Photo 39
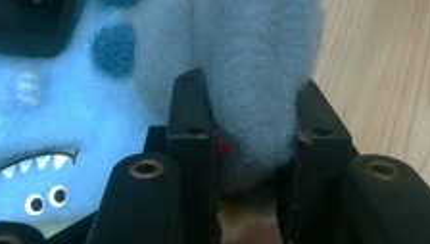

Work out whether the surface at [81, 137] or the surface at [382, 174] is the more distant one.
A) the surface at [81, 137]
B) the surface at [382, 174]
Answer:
A
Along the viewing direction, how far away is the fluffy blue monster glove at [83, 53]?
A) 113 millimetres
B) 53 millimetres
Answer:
A
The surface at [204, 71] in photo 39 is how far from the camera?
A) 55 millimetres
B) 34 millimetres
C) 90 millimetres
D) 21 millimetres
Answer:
C
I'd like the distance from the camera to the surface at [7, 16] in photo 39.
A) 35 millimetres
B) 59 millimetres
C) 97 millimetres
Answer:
C
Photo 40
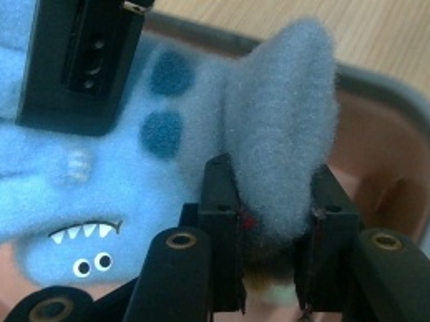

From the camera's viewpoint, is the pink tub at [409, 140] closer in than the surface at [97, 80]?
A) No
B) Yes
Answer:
A
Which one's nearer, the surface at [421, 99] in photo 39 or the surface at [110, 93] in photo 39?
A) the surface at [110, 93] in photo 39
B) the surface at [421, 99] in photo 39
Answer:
A
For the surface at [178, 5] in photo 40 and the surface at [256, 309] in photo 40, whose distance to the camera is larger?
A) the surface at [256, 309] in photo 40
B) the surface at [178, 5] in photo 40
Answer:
B
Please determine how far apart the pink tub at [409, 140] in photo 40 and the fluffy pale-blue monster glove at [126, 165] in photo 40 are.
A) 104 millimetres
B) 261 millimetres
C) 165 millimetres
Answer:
A
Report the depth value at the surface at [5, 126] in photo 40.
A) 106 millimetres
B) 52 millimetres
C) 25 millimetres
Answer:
A
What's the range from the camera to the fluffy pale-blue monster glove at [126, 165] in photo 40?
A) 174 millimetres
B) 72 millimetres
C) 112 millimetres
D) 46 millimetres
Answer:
C
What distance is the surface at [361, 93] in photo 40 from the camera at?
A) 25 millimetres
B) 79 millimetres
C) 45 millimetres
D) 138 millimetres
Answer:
D
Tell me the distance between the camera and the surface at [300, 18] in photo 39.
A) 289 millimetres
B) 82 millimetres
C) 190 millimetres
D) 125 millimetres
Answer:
B
